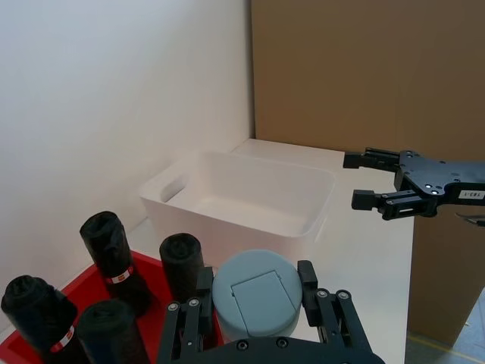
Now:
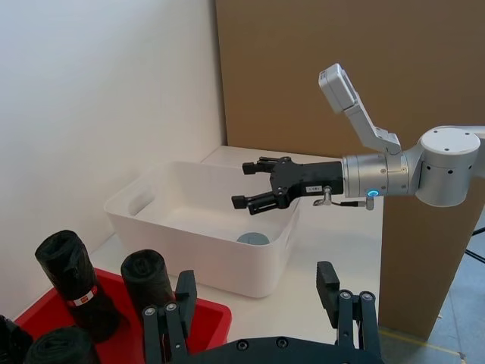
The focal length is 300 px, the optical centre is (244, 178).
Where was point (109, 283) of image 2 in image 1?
[143, 265]
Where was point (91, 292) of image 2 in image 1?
[127, 271]
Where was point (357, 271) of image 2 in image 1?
[386, 269]
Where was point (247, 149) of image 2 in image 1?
[278, 143]
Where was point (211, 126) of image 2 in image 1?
[241, 118]
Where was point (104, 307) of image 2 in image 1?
[138, 286]
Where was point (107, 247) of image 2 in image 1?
[139, 231]
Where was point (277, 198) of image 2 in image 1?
moved
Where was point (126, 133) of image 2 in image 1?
[160, 122]
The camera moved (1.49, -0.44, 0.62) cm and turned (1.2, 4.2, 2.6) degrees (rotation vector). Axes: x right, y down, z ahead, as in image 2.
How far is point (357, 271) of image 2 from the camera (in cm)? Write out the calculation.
In image 1: (386, 269)
Lens distortion: small
Corrected for the turn = (386, 269) rotated by (-1.2, -4.2, -2.6) degrees = (365, 267)
Parallax in x = 365 - 357 = 8 px, too small to triangulate
Depth ~ 48.1 cm
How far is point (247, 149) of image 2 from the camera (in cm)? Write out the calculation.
In image 1: (278, 143)
Lens distortion: small
Corrected for the turn = (278, 143) rotated by (-1.2, -4.2, -2.6) degrees = (254, 149)
Parallax in x = 254 - 247 = 7 px, too small to triangulate
Depth ~ 91.8 cm
